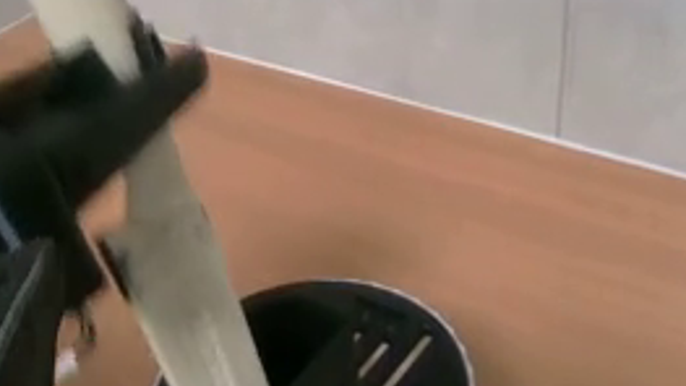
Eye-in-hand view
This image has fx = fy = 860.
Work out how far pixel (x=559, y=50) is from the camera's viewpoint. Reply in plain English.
Looks like 75.4 centimetres.
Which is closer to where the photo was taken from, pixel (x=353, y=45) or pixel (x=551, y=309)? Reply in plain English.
It looks like pixel (x=551, y=309) is nearer.
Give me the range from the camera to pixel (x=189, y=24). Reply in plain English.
Around 102.5 centimetres.
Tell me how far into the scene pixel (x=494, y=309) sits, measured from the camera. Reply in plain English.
Its depth is about 68.7 centimetres.
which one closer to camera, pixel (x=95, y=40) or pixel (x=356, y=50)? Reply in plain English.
Pixel (x=95, y=40) is closest.
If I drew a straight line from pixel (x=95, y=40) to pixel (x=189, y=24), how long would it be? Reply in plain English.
74.5 centimetres
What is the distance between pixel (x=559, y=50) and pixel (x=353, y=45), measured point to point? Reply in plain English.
I'd say 22.7 centimetres.
